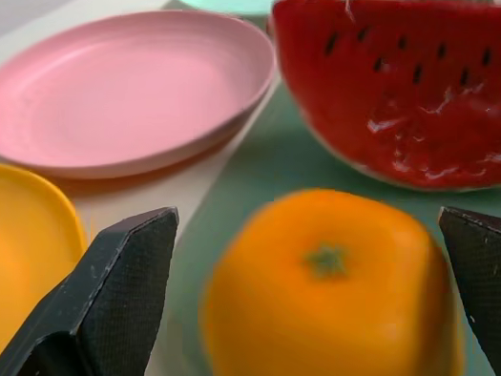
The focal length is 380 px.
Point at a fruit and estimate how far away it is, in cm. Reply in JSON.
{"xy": [329, 319], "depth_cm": 8.0}
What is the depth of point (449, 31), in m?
0.141
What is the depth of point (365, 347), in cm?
7.6
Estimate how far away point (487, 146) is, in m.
0.155
